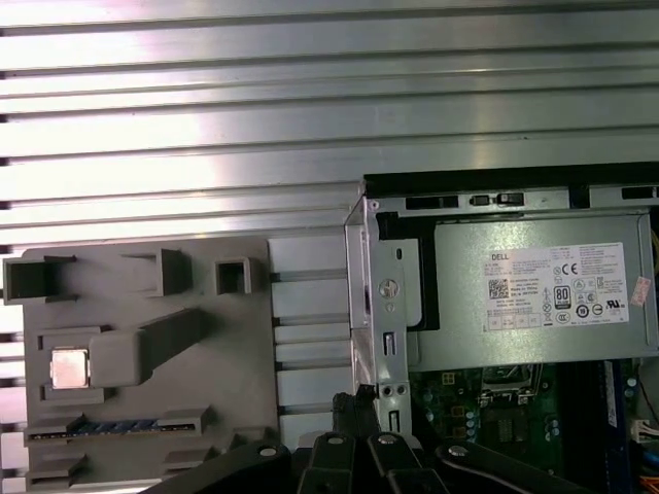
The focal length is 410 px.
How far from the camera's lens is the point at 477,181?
20.4 centimetres

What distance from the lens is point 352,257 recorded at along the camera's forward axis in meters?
0.362

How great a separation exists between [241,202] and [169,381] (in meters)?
0.172

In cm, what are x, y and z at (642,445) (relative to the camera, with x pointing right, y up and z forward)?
(25.9, -15.9, 33.3)

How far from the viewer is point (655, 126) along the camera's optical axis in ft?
1.244

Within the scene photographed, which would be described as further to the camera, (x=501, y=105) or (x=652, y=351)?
(x=501, y=105)

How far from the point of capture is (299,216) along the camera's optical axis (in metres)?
0.373

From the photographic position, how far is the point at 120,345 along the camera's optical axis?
0.222 meters

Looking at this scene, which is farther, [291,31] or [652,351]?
[291,31]

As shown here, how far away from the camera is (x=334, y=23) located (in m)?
0.378

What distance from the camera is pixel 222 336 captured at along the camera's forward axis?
36.3cm

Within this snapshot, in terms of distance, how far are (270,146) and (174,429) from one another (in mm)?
258

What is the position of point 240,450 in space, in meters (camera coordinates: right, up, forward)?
(-0.022, -0.051, 0.104)

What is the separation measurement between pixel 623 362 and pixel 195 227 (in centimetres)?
40.0

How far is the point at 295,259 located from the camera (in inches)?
14.63

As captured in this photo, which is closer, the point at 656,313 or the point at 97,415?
the point at 656,313

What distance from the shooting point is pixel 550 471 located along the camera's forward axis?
351 mm

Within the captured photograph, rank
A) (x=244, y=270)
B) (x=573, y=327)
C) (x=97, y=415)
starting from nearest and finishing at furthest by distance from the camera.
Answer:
(x=573, y=327)
(x=244, y=270)
(x=97, y=415)

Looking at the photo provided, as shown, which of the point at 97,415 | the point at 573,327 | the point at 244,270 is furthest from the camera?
the point at 97,415

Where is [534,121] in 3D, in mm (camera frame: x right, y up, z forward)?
(194, 122, 378)

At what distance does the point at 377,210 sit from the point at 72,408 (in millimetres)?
332

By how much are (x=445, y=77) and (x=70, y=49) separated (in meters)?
0.349

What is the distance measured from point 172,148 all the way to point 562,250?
325mm
